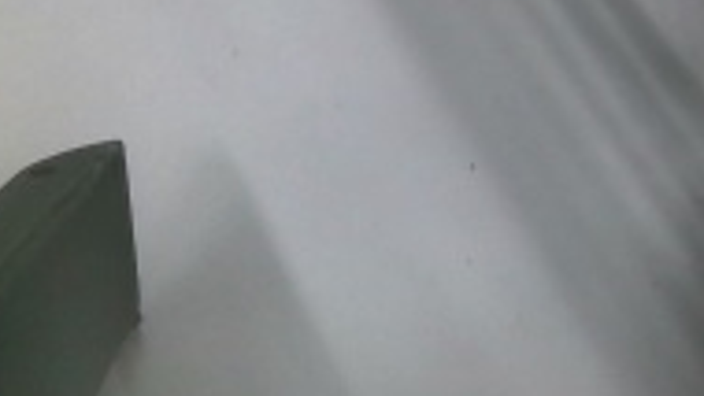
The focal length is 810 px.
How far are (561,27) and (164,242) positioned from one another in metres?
0.066

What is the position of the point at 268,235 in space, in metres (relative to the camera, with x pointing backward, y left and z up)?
(-0.109, 0.011, -0.005)

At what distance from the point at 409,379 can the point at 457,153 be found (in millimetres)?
32

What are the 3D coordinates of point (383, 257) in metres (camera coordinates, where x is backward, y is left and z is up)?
(-0.107, -0.004, -0.008)

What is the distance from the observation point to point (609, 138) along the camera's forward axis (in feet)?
0.366

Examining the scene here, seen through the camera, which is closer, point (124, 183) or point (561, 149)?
point (124, 183)

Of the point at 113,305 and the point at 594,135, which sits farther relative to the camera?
the point at 594,135

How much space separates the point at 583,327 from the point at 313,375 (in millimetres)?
34

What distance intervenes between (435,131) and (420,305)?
0.084 ft

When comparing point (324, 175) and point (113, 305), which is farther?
point (324, 175)

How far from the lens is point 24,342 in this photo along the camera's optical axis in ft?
0.217

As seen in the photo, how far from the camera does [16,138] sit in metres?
0.119

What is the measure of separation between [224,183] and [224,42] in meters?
0.024

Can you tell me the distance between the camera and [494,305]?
0.103 metres

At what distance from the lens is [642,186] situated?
0.108 m

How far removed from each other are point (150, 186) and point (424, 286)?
0.134 ft

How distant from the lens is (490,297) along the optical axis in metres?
0.103

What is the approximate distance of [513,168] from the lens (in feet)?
0.363

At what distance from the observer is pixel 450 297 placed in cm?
10.4

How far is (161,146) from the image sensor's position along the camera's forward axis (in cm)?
11.7

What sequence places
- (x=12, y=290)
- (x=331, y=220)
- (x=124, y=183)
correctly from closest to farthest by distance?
1. (x=12, y=290)
2. (x=124, y=183)
3. (x=331, y=220)

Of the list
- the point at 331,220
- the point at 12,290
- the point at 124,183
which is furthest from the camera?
the point at 331,220

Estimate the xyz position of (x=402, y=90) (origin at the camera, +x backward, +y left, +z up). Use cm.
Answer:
(-11.8, -0.7, 1.6)
